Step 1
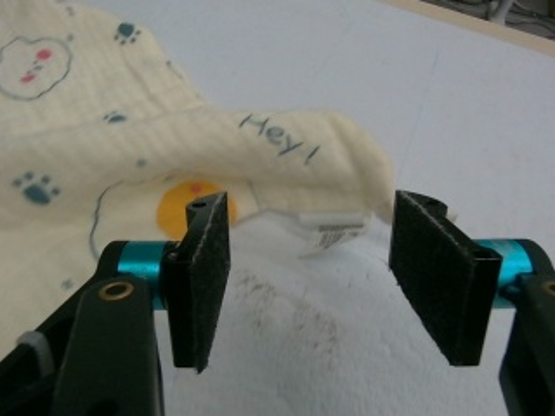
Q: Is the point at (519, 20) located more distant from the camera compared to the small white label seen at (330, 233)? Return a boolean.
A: true
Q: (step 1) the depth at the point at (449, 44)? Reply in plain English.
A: About 11.6 inches.
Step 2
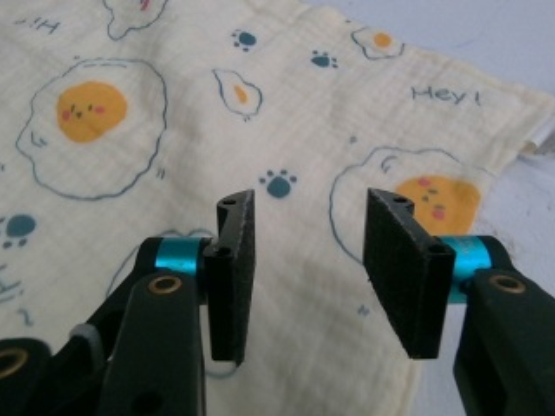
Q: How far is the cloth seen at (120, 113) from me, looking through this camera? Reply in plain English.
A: Close to 7.1 inches.
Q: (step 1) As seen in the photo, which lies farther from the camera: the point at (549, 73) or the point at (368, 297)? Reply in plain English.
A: It's the point at (549, 73).
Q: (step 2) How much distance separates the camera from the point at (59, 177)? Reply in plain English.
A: 6.3 inches from the camera.
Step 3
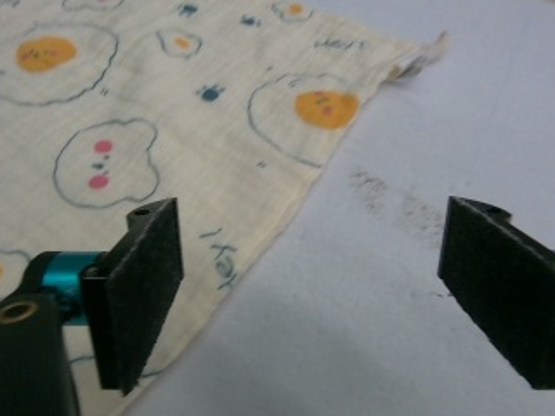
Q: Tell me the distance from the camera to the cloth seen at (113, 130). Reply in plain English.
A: Maybe 7.4 inches.
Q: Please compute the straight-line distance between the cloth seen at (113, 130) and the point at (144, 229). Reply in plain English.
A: Estimated: 5.0 inches.
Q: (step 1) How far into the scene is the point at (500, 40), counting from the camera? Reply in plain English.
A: About 12.1 inches.
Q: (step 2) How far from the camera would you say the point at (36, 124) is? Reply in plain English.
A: 6.9 inches, roughly.
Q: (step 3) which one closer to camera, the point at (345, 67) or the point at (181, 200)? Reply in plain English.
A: It looks like the point at (181, 200) is nearer.
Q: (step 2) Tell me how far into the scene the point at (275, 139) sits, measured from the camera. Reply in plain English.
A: Somewhere near 6.9 inches.
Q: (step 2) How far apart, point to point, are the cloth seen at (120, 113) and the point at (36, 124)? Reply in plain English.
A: About 1.5 inches, straight-line.
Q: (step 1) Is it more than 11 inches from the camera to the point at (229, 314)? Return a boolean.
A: false
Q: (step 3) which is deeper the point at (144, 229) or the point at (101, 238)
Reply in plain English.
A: The point at (101, 238) is further.
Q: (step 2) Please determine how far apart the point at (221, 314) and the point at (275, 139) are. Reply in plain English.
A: About 4.5 inches, straight-line.
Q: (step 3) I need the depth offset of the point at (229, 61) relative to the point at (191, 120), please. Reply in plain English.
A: I'd say 1.4 inches.
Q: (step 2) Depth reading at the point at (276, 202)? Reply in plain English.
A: Maybe 6.3 inches.
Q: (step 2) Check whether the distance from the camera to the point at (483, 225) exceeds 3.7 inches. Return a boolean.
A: true
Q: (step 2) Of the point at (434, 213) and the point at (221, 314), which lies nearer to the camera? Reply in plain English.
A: The point at (221, 314) sits closer.
